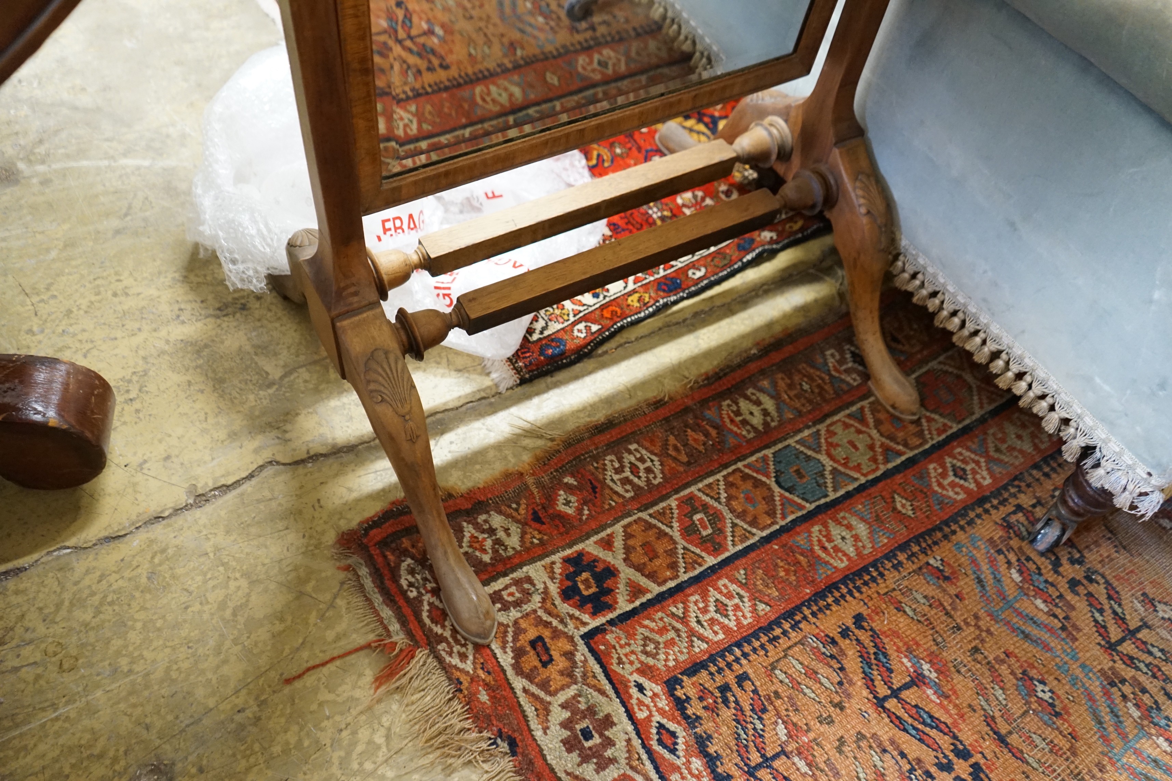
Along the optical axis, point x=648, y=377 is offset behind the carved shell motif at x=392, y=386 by twenty-six centimetres.
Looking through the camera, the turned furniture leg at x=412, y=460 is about one hundred fourteen centimetres away.
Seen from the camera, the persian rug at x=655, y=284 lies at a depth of one hundred forty-seven centimetres.
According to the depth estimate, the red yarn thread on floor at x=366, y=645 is one hundred sixteen centimetres from the camera.
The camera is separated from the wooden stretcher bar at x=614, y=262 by one hundred twenty-five centimetres.
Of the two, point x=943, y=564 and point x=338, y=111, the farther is point x=943, y=564.
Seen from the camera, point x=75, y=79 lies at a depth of one hundred sixty centimetres.
